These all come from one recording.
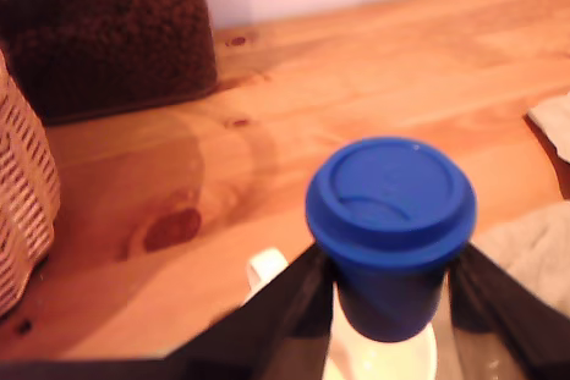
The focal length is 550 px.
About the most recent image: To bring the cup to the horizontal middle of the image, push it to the left.
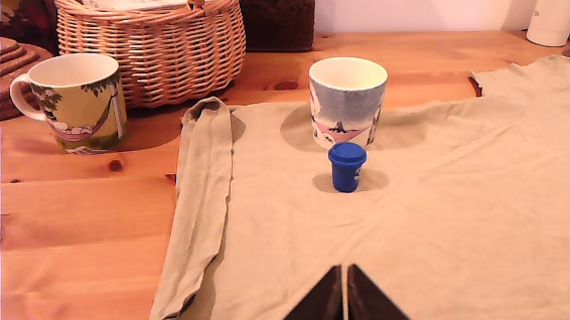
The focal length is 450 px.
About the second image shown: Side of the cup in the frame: left.
